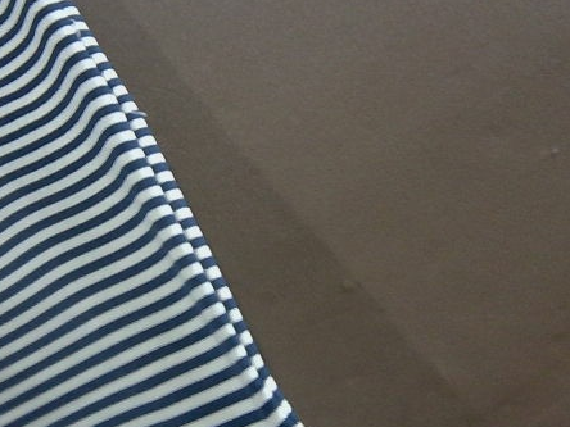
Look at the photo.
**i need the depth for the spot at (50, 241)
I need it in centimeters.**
I'd estimate 17.5 cm.

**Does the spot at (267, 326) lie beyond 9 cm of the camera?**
Yes

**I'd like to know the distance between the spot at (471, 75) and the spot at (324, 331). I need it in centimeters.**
About 9.3 cm.

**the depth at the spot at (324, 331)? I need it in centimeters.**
It's 18.5 cm away.

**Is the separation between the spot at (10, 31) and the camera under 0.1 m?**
No

